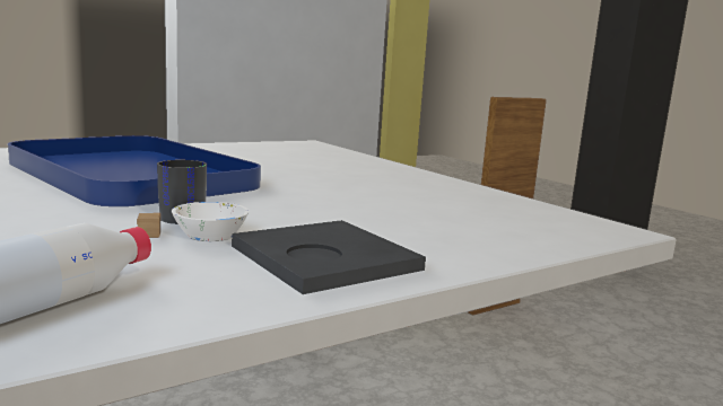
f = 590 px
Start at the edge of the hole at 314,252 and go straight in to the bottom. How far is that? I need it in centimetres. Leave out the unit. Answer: 0.4
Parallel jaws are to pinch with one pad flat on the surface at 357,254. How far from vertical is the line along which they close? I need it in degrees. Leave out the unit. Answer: 0
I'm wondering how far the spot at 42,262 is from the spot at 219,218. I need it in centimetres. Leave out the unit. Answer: 26.7
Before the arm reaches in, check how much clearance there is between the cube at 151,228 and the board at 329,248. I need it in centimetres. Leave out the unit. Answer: 8.1
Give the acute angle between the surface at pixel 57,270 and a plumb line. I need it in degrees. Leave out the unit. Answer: 16
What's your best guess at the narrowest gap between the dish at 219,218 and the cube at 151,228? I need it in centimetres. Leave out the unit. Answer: 1.4
